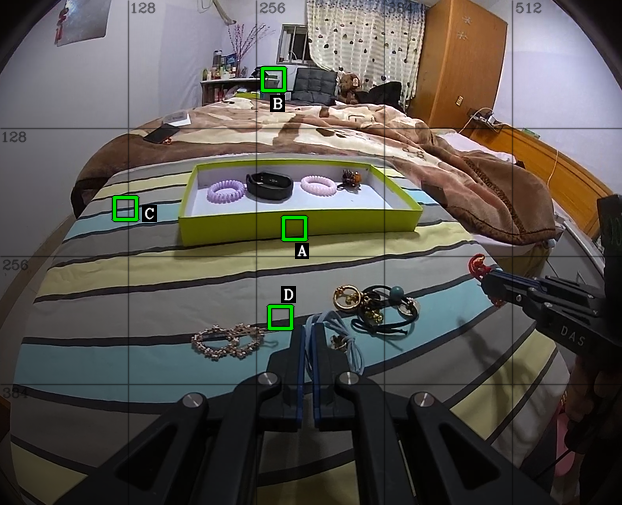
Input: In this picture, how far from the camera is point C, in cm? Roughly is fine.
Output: Looks like 26 cm.
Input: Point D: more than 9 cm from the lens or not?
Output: yes
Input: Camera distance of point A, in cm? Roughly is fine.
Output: It's roughly 24 cm from the lens.
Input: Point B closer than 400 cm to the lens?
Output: yes
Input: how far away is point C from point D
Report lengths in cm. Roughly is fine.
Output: I get 27 cm.
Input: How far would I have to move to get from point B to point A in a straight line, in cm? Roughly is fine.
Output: They're about 261 cm apart.
